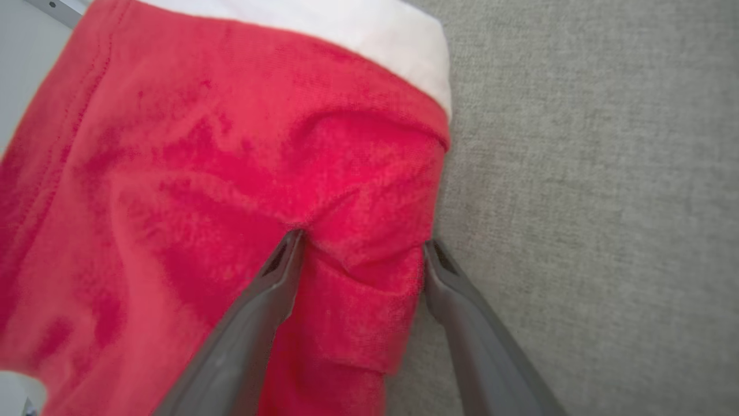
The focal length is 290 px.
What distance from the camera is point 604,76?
8.5 cm

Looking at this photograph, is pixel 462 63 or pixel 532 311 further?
pixel 462 63

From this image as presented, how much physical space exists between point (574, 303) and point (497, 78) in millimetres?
74

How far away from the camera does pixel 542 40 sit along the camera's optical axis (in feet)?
0.310

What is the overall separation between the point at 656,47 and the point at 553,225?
0.064 m

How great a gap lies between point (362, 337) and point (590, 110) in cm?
9.7

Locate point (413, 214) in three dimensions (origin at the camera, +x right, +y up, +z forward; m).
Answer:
(0.015, -0.003, 0.092)

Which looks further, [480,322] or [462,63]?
[462,63]

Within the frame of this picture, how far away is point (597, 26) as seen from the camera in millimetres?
89

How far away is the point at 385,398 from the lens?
0.088 m

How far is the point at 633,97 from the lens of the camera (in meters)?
0.080

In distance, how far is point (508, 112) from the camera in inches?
3.65

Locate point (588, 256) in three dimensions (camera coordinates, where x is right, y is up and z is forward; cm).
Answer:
(6.1, -1.4, 7.6)

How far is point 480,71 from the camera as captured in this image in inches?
3.92

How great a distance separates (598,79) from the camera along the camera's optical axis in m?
0.085

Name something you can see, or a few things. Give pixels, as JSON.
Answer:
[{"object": "garment", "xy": [201, 145]}]

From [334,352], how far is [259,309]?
31 millimetres
